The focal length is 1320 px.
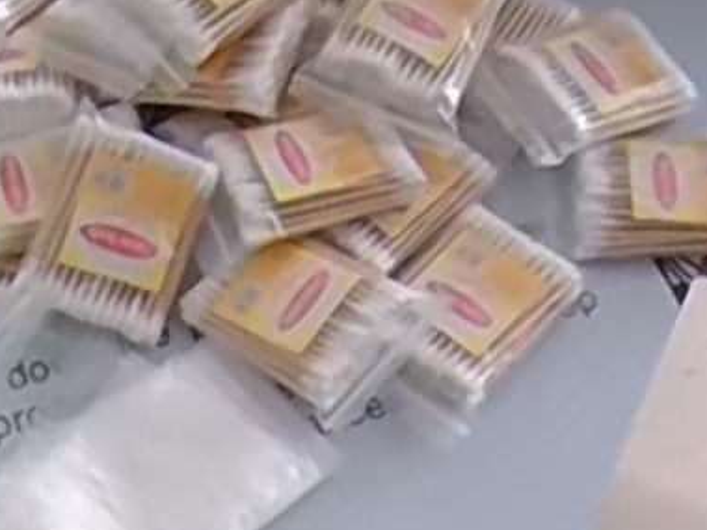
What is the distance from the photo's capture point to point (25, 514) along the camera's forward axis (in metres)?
0.44

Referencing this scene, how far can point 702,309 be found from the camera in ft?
1.73

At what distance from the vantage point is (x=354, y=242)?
0.51m

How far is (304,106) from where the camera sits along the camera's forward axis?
0.52 m

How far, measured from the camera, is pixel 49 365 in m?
0.49

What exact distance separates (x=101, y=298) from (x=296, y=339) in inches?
2.94

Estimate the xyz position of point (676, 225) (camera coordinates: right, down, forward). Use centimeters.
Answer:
(12.5, -1.5, 52.4)

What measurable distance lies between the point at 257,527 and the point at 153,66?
0.18m

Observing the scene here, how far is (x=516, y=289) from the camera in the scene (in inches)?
19.92

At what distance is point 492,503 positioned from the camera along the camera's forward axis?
52.5cm

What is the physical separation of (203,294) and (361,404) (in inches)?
2.92

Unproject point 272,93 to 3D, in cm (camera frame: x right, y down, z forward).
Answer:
(-3.2, -6.7, 52.1)

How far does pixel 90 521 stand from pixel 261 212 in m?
0.13

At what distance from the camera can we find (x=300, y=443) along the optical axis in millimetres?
475

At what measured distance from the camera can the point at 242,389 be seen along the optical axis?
19.03 inches

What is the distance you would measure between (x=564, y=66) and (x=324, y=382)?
174 mm

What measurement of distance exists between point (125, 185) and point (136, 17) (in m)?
0.07

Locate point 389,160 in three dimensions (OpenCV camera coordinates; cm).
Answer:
(1.4, -4.0, 52.0)
